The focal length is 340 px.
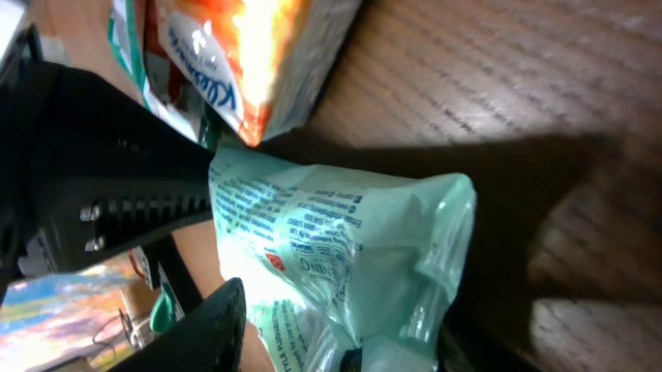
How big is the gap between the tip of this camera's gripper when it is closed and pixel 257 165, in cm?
5.4

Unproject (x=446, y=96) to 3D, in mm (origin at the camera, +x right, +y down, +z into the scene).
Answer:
(25, -19, 71)

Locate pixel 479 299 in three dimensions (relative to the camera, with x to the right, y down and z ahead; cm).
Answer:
(3.6, 2.7, 7.9)

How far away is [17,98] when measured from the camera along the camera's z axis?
0.107 m

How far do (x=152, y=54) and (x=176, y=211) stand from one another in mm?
71

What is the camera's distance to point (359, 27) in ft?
0.274

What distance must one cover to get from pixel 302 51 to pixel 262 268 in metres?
0.066

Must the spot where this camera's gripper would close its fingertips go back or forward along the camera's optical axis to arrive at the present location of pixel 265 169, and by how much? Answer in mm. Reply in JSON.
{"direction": "forward", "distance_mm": 21}

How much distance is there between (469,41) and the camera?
6.4 cm

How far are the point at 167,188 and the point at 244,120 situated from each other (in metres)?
0.055

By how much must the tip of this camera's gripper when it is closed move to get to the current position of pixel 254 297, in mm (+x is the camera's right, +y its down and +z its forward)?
(-25, 4, 20)

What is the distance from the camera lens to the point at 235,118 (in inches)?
3.70

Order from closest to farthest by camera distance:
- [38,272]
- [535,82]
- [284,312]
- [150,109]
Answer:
[535,82] → [284,312] → [38,272] → [150,109]

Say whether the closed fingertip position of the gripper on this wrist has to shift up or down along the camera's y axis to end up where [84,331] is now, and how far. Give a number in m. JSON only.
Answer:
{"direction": "down", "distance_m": 0.565}

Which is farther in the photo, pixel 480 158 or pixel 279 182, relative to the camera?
pixel 279 182

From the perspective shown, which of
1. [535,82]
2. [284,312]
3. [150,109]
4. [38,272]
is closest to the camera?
[535,82]

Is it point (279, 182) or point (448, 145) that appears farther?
point (279, 182)

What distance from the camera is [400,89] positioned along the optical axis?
79 millimetres

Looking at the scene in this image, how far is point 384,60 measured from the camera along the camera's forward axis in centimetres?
8.1

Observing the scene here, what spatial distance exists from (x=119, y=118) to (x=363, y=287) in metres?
0.110

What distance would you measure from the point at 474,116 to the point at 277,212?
0.189 feet

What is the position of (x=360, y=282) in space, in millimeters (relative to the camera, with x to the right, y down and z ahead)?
(8, 23, 78)

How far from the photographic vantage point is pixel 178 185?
0.128 meters

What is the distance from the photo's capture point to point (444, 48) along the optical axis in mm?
68

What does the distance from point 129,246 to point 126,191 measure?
3.5cm

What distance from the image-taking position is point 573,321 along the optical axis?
64mm

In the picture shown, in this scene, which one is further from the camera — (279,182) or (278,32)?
(279,182)
